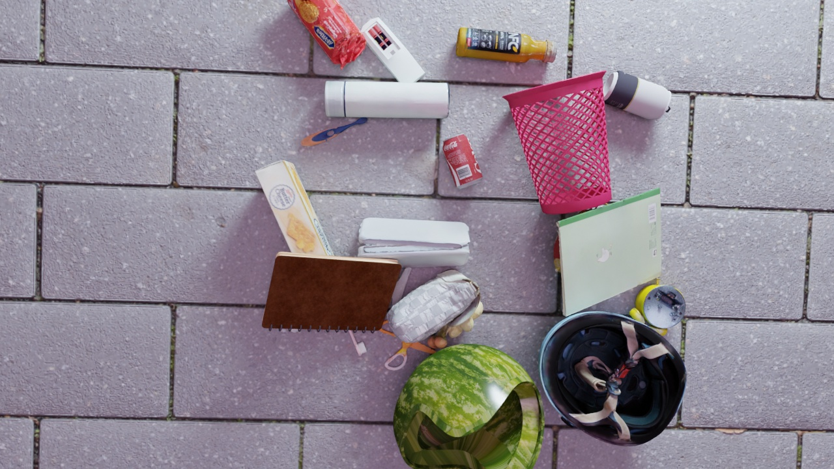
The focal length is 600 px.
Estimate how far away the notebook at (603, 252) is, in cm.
109.7
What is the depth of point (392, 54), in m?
1.121
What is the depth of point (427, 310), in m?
1.050
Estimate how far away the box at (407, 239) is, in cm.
111.7
